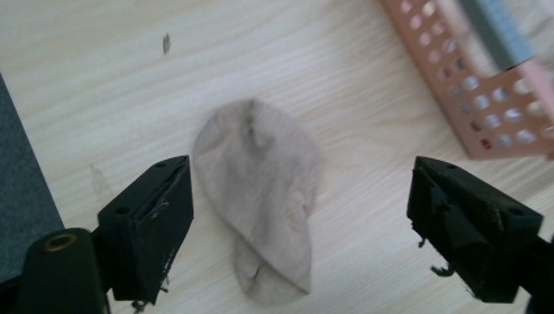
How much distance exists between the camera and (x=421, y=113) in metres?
0.231

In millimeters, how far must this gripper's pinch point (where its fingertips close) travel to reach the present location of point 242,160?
102

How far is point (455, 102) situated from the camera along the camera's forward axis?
0.216 metres

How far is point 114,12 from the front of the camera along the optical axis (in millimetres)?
212

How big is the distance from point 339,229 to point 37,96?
236 mm

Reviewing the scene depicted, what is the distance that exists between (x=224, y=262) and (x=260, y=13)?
0.192 meters

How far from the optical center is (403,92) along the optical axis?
0.761 feet

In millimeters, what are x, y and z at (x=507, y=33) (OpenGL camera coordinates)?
(123, 66, -150)

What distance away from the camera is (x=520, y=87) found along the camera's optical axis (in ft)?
0.542

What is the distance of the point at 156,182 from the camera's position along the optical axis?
0.255 feet

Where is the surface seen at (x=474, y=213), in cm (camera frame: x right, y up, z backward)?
(4.9, -1.4, -7.0)

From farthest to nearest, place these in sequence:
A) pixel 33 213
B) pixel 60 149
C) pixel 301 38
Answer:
pixel 33 213
pixel 301 38
pixel 60 149

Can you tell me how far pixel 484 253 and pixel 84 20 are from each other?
26.9 centimetres

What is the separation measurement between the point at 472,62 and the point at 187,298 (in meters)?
0.247

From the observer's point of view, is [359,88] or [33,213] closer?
[359,88]

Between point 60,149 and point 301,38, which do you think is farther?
point 301,38

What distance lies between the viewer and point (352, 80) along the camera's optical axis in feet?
0.748

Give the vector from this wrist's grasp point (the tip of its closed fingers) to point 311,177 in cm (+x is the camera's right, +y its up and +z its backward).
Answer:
(1.6, -0.8, -10.0)

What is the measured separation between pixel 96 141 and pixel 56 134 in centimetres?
2.7

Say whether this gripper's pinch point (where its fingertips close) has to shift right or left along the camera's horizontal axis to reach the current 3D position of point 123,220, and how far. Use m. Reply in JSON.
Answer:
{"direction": "left", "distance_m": 0.043}

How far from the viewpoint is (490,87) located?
0.182 metres

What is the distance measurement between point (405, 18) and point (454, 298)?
21.9 cm

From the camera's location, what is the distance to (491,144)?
203 millimetres

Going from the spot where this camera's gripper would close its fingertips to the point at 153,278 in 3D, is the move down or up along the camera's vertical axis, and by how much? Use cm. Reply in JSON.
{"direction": "down", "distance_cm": 2.3}

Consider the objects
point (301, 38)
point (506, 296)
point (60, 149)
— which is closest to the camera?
point (506, 296)

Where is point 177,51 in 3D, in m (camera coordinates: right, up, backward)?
(-0.076, 0.080, -0.214)

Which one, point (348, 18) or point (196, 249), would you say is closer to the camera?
point (196, 249)
